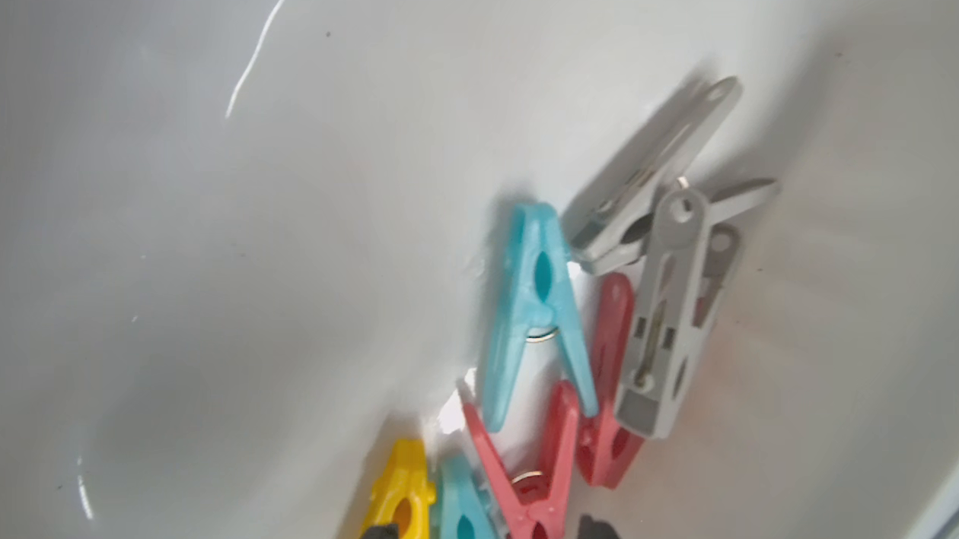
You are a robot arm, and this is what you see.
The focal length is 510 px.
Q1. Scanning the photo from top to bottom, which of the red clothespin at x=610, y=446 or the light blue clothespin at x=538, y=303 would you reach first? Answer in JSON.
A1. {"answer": "the light blue clothespin"}

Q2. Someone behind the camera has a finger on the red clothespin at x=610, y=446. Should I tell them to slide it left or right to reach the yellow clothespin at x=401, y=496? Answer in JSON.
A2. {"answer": "left"}

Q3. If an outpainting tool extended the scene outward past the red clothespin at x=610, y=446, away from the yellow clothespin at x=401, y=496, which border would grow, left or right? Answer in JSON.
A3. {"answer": "right"}

